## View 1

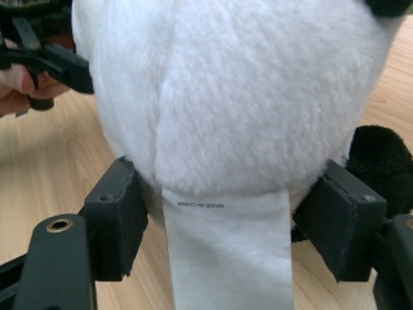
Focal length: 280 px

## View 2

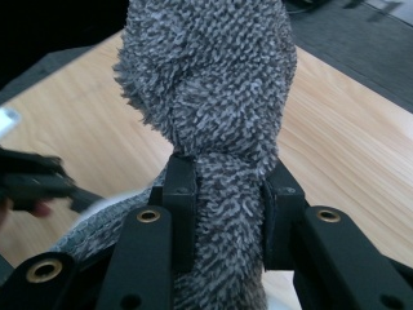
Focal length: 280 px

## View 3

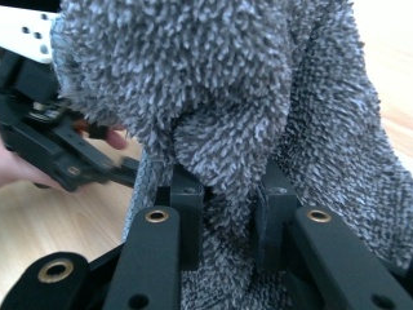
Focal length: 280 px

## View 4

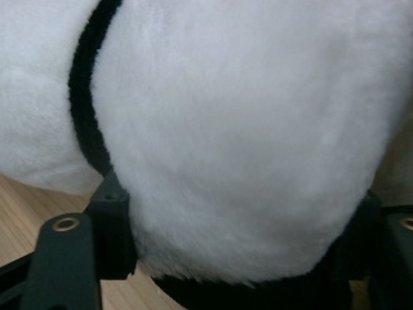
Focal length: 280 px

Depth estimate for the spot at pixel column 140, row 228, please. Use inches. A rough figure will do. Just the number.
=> 3
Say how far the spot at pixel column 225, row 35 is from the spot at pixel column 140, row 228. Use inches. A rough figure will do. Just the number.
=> 2
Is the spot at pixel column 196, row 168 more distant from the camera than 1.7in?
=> Yes.
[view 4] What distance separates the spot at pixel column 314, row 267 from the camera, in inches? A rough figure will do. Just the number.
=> 3
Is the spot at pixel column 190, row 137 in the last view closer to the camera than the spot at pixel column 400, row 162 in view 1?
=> Yes.
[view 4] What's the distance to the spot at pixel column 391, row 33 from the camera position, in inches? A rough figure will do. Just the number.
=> 3
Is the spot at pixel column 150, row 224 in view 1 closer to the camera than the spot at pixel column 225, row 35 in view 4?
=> No.
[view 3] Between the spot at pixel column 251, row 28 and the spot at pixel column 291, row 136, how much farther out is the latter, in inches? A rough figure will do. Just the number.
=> 2
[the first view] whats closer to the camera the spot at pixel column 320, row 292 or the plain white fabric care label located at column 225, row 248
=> plain white fabric care label located at column 225, row 248
